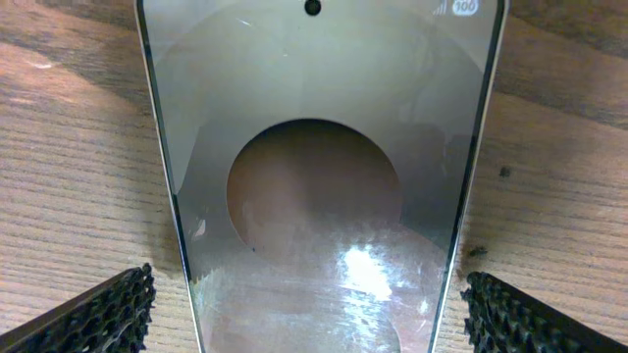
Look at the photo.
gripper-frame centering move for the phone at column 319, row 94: Right by 2 millimeters, up by 55 millimeters.
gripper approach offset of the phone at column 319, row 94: 11 millimeters.
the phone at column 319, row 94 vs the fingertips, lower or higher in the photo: Higher.
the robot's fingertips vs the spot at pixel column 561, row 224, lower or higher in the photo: Lower.
